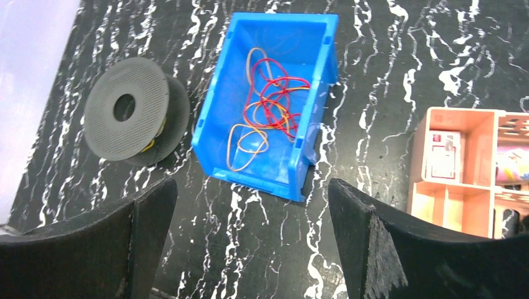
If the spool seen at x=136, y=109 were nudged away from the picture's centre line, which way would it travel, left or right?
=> Left
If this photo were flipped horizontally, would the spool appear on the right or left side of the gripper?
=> Right
